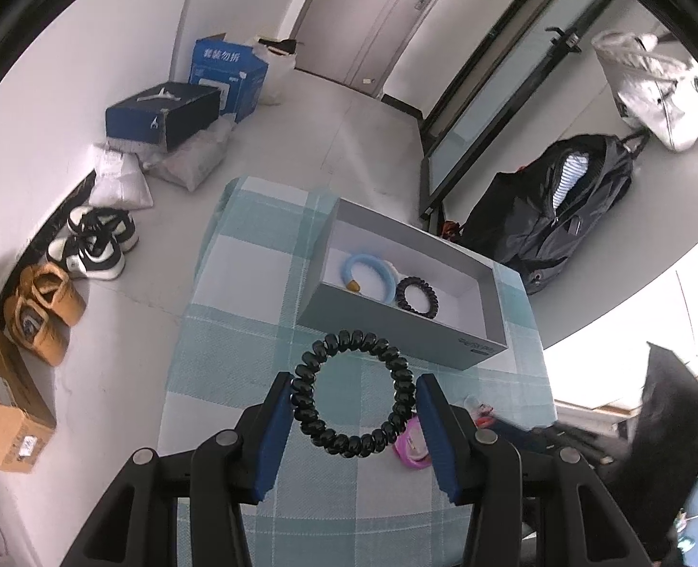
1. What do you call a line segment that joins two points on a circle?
A chord
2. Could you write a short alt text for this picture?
A two-fingered gripper holds a black coiled hair tie over a checked cloth in a room with shoes and bags along the walls.
3. Tell me how far into the scene the black backpack @ (561, 212) sits, measured from the camera. Tell me briefly.
Somewhere near 44.9 centimeters.
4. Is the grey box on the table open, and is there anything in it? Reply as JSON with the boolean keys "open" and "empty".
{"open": true, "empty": false}
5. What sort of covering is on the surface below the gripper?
It is a checked cloth in pale blue-green and white.
